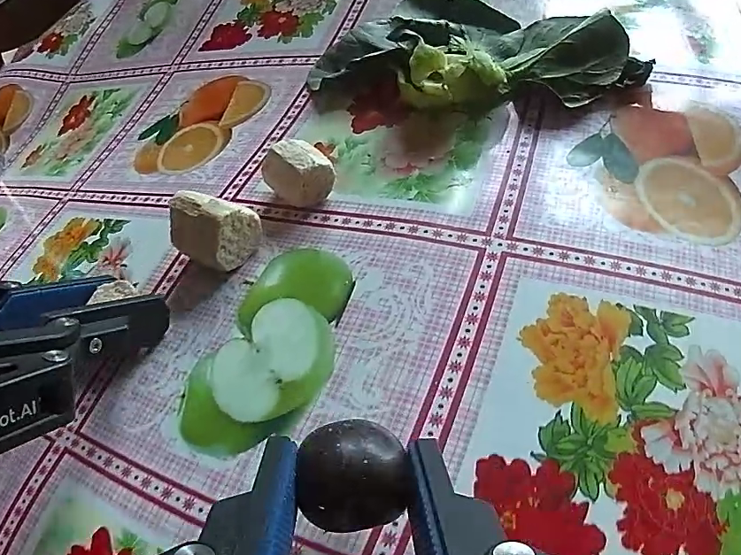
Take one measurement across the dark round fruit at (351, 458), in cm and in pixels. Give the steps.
Real span: about 2.6 cm
Opposite edges: (347, 419), (359, 530)
Span in the image = sqrt((359 - 347)^2 + (530 - 419)^2) = 112 px
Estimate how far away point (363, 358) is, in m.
0.17
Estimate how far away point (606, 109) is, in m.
0.22
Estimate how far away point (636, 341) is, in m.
0.16
